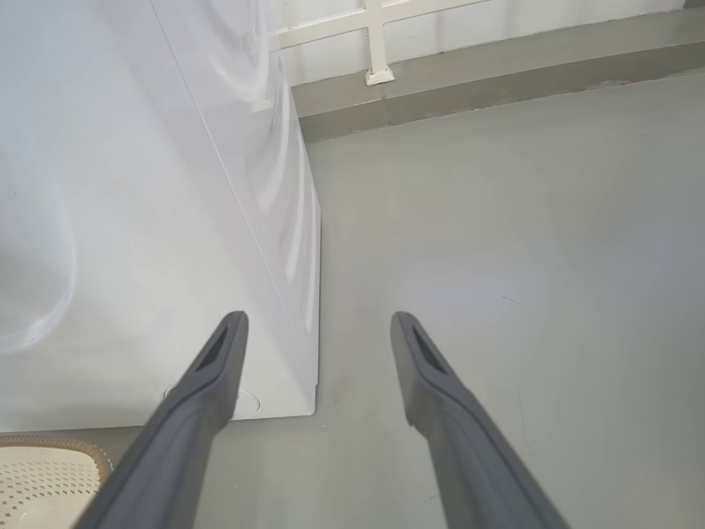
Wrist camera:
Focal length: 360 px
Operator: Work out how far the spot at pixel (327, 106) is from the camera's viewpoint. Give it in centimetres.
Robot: 85.9
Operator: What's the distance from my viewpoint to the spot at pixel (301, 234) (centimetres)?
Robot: 47.0
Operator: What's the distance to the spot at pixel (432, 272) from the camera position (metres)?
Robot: 0.563
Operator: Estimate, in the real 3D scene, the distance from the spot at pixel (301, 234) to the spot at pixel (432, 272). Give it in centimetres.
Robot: 21.5
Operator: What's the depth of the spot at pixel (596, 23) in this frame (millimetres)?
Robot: 945
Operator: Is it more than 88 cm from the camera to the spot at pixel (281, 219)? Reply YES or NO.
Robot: NO
